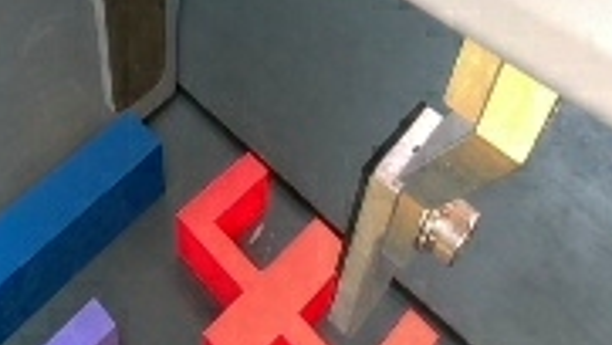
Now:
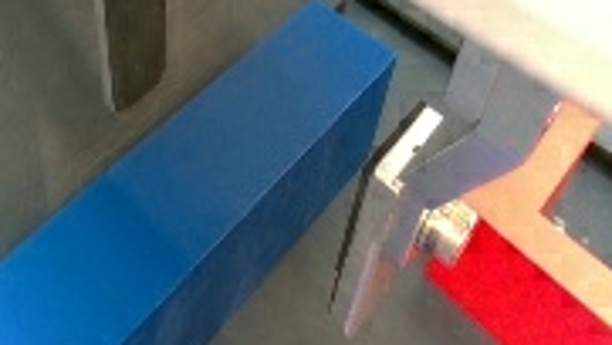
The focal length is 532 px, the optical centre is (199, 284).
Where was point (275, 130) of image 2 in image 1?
[90, 184]
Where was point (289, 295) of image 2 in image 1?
[106, 264]
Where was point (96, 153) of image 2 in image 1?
[12, 196]
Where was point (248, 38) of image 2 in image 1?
[101, 128]
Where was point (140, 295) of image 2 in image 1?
[16, 260]
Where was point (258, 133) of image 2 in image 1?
[82, 186]
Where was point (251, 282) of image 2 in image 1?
[85, 257]
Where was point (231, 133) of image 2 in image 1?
[69, 187]
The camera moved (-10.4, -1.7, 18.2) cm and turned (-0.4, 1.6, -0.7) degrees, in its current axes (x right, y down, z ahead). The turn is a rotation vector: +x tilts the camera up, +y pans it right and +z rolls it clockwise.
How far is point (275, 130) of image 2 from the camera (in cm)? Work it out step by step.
In image 1: (90, 184)
Lens distortion: small, but non-square pixels can throw off triangulation
Estimated depth ~ 16.5 cm
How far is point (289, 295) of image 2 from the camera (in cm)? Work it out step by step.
In image 1: (106, 264)
Lens distortion: small
With the camera's turn undone = (106, 264) rotated by (0.4, -1.6, 0.7) degrees = (91, 259)
Shift in x = 91 - 289 = -198 px
Pixels from centre = 91 - 199 = -108 px
Depth = (focal length * move right - pixels from centre * move ahead) / shift = (532 * (-10.4) - (-108) * 18.2) / (-198) = (-5532.8 - (-1965.6)) / (-198) = -3567.2 / (-198) = 18.0 cm
